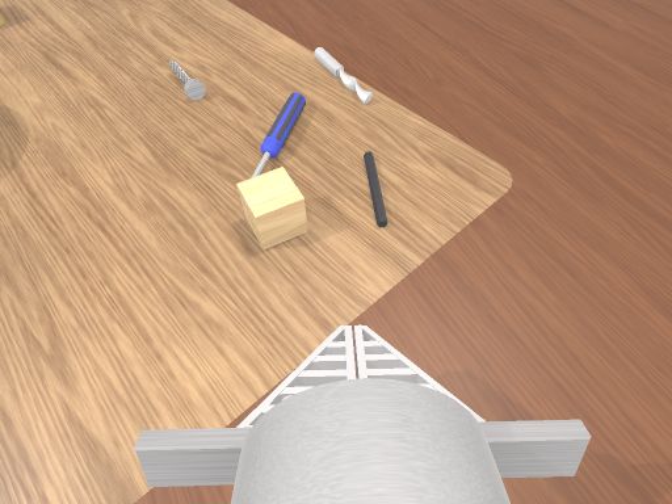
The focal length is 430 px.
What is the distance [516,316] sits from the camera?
0.21 meters

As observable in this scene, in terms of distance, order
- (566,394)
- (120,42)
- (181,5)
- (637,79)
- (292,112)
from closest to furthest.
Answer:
(566,394) < (292,112) < (637,79) < (120,42) < (181,5)

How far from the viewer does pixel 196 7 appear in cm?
40.8

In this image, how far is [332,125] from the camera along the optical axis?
0.30 metres

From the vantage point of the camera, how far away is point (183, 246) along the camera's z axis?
0.24 meters

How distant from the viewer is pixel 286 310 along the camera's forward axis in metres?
0.21

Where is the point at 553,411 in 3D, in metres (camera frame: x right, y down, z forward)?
(0.093, 0.069, 0.184)

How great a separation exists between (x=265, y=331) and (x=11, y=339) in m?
0.12

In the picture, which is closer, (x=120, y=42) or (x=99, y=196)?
(x=99, y=196)

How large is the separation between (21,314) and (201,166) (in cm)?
12.8

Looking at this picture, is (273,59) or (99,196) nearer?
(99,196)

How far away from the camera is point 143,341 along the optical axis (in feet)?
0.68

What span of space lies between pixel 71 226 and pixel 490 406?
0.800 feet

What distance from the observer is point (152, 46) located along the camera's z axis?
14.44 inches

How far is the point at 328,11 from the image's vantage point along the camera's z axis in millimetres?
400

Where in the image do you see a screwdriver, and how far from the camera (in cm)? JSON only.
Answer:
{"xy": [281, 129], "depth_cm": 27.9}

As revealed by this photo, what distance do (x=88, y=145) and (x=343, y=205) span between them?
0.18m

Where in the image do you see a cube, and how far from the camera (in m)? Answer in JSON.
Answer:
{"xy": [273, 208], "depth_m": 0.219}

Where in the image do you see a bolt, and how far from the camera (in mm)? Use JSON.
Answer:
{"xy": [192, 85], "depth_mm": 310}

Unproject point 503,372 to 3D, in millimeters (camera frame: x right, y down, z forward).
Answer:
(76, 55, 195)
